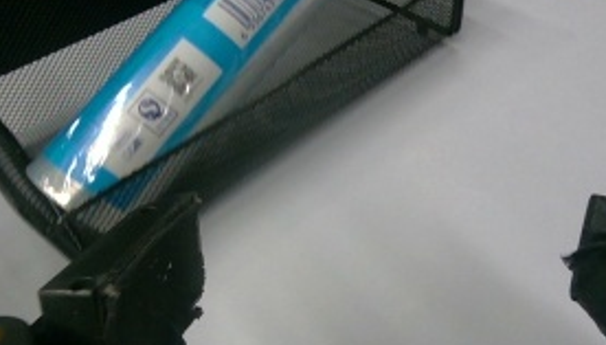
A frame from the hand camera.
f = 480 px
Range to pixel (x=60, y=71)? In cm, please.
39.8 centimeters
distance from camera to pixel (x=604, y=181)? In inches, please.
10.2 inches
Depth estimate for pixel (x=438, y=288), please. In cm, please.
23.4 centimeters
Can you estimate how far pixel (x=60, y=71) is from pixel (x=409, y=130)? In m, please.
0.280 meters
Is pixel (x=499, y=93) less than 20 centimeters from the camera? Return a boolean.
False
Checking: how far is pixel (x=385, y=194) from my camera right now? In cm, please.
28.0 centimeters
